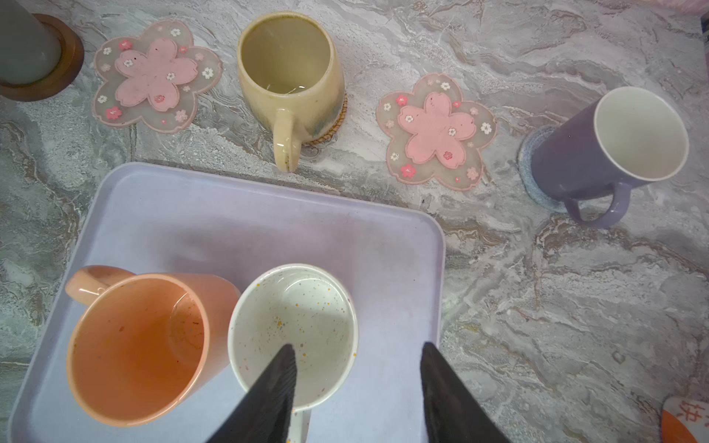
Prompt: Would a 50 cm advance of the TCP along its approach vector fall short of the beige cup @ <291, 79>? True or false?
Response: False

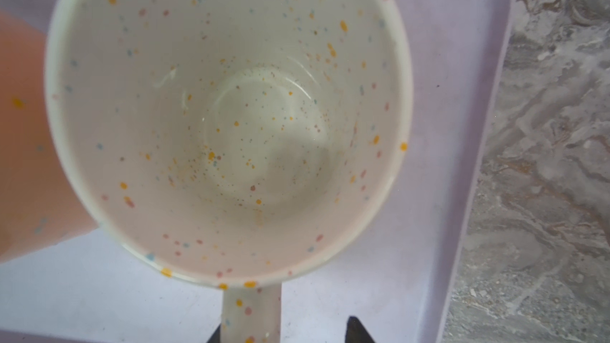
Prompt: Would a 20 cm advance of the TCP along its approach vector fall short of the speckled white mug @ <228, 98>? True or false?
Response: False

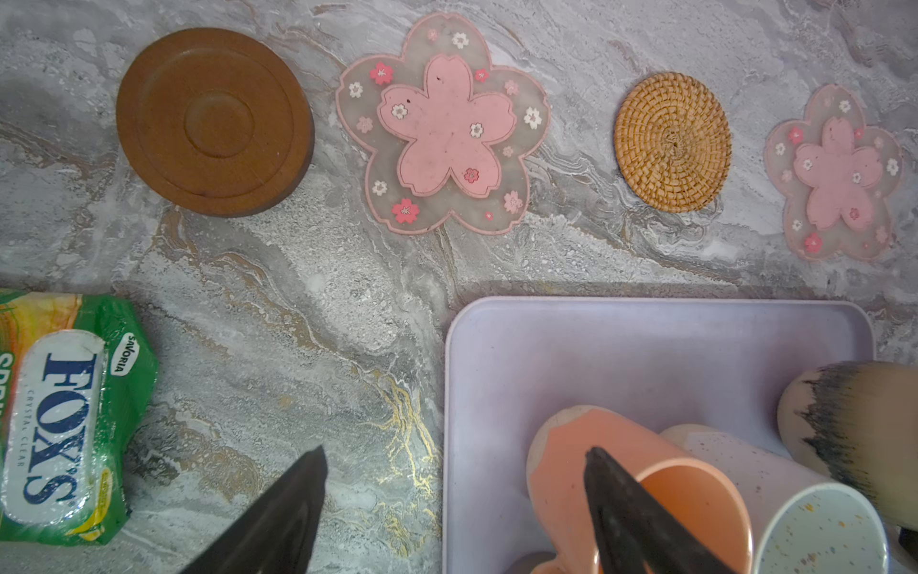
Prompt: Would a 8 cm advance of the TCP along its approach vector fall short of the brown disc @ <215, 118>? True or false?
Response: True

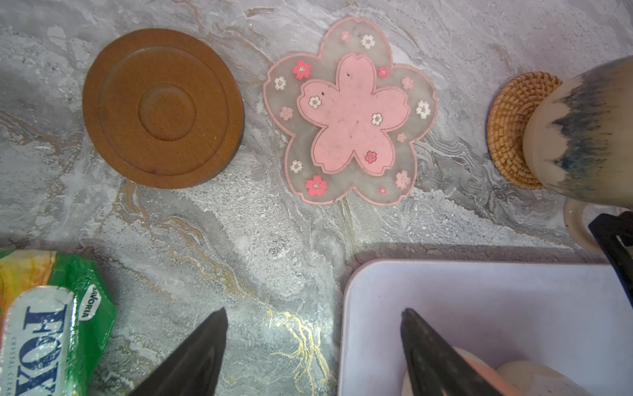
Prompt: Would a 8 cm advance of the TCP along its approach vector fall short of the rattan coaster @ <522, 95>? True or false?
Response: True

